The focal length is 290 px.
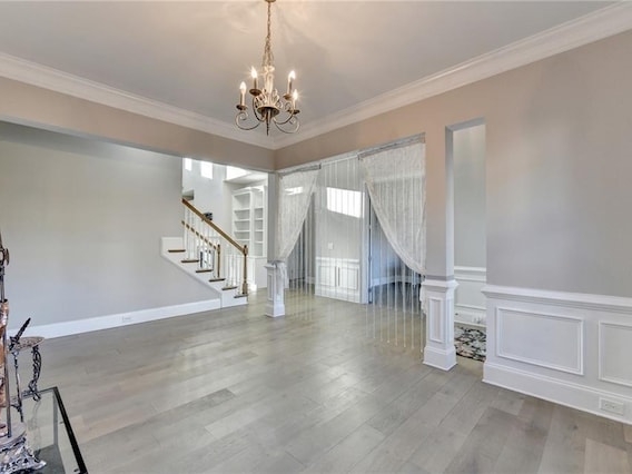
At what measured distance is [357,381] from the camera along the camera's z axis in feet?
9.42

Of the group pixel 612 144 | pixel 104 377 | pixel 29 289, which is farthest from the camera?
pixel 29 289

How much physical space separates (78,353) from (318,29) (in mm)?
4405

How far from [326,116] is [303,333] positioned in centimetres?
312

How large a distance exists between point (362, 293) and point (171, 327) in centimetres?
348

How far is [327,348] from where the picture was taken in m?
3.69

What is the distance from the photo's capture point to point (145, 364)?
3.28 m

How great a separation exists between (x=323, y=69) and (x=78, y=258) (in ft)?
14.4

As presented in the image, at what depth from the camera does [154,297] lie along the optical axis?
5.05 m

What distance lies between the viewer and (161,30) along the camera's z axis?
2.48m

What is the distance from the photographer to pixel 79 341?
13.1ft

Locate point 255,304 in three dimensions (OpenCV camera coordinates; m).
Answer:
(-1.25, 1.40, 6.10)

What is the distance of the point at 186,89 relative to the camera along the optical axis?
342 centimetres

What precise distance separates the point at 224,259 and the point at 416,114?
513 centimetres

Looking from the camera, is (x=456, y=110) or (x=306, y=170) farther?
(x=306, y=170)

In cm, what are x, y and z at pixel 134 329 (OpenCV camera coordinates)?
(-274, 140, 447)

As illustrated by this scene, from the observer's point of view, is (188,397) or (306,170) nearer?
(188,397)

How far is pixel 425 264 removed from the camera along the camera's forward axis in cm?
327

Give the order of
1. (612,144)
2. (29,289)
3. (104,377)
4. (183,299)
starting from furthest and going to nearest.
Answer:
(183,299) > (29,289) > (104,377) > (612,144)

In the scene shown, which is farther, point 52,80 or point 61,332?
point 61,332

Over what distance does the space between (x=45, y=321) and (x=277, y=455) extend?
4.18 metres

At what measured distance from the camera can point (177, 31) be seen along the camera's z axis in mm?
2487

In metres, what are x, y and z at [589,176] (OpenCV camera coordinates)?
(2.22, -0.49, 2.34)
